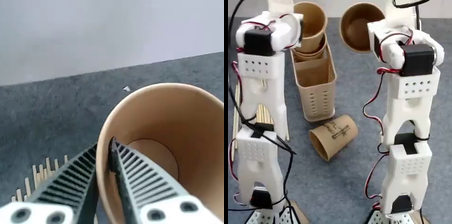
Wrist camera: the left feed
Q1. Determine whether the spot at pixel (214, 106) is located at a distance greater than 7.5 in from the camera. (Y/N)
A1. N

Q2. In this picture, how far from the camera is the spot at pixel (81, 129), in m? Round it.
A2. 0.37 m or so.

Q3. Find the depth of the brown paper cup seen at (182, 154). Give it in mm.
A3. Estimated at 181 mm.

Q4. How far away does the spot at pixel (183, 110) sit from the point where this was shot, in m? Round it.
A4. 0.15 m or so.

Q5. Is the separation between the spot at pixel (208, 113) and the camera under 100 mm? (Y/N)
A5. N

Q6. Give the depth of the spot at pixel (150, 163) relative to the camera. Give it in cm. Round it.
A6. 10 cm from the camera.

